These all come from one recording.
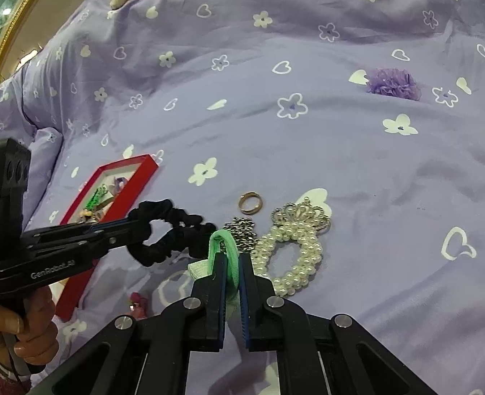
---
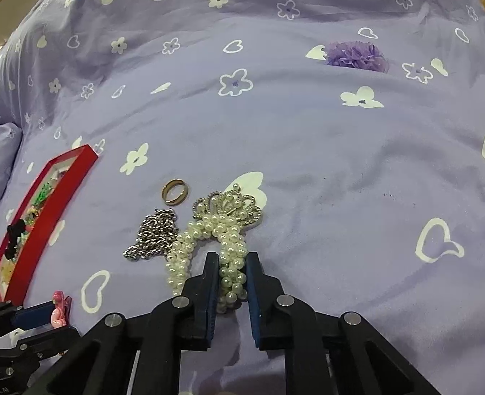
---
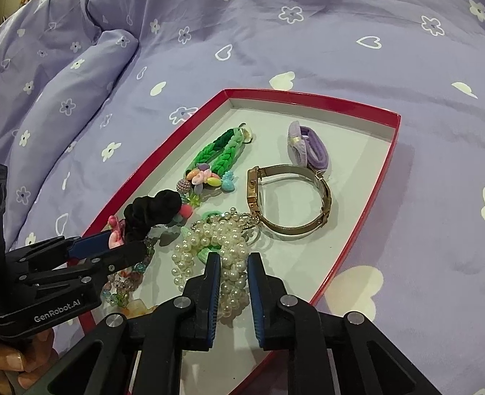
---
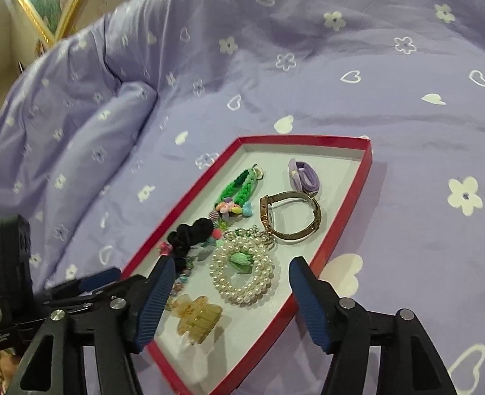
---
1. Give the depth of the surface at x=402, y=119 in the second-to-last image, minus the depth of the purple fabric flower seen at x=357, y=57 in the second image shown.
-2.4 centimeters
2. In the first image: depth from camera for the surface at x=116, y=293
roughly 20.0 centimeters
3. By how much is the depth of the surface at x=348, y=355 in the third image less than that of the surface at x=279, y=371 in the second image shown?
2.5 centimeters
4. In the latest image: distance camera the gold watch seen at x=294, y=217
roughly 22.1 centimeters
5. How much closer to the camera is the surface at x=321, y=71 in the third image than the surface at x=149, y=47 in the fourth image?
27.7 centimeters
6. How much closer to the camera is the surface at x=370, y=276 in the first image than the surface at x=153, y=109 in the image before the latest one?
20.4 centimeters
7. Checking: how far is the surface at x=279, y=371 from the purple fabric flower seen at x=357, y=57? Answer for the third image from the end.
roughly 27.9 centimeters
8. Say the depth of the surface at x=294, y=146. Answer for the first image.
roughly 24.1 centimeters
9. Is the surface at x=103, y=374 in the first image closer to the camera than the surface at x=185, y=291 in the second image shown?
yes
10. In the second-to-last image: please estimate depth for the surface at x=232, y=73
roughly 30.3 centimeters
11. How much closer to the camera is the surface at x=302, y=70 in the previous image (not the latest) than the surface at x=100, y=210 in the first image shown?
7.7 centimeters
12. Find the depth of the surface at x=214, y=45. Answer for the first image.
roughly 42.1 centimeters
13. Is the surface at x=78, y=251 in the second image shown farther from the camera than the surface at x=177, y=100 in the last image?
no
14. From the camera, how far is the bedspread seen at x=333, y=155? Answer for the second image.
roughly 14.9 centimeters
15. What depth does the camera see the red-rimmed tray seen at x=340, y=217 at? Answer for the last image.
roughly 16.9 centimeters
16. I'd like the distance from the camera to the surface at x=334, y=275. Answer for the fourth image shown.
roughly 15.8 centimeters
